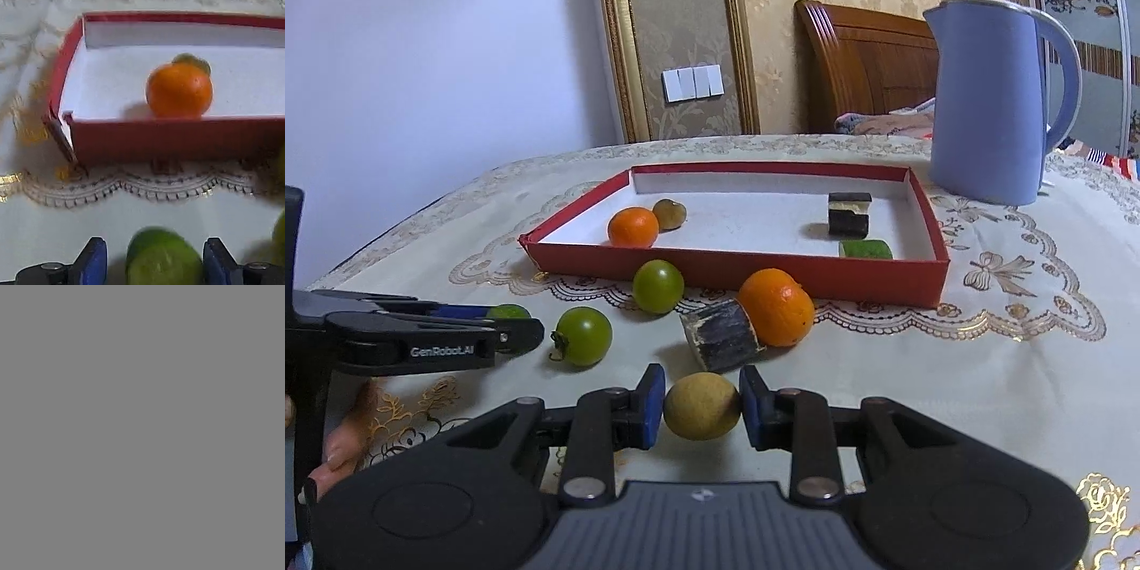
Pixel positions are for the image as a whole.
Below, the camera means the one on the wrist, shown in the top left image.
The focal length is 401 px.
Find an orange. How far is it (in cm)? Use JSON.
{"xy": [179, 90], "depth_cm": 24.8}
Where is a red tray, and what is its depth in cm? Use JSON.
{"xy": [266, 138], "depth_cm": 22.0}
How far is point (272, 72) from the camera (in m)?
0.342
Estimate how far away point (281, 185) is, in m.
0.217
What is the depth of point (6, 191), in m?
0.202
